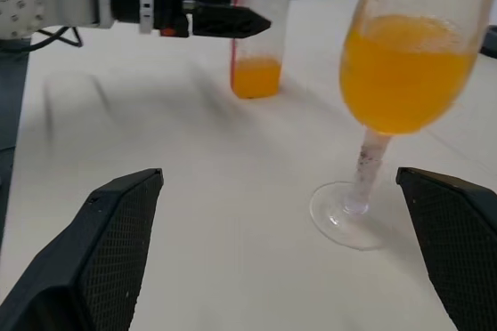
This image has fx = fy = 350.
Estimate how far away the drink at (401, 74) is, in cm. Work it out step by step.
Real size ≈ 6.6 cm
Endpoints: (340, 70), (466, 80)
Size in pixels = √((466 − 340)² + (80 − 70)²) = 126 px
Distance = focal length × real size ÷ size in pixels = 350 × 6.6 ÷ 126 = 18.3 cm
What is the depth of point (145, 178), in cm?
8.9
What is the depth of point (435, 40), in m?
0.168
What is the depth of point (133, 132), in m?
0.340
